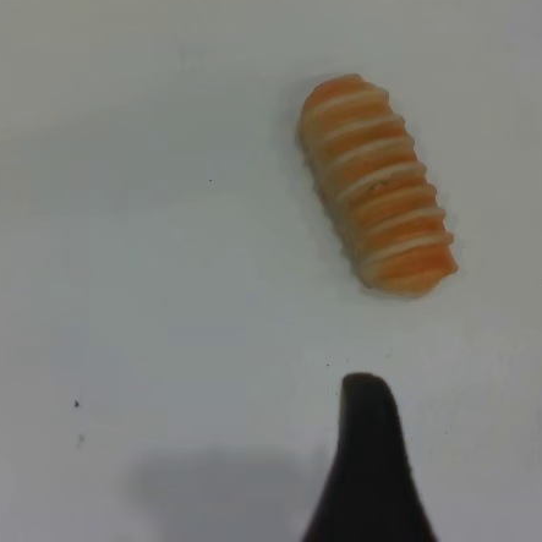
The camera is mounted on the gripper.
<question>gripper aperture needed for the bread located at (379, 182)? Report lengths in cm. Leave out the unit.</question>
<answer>6.5</answer>
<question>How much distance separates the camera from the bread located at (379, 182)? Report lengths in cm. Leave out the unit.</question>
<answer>45.1</answer>
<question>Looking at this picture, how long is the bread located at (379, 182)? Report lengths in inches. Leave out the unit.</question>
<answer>5.8</answer>
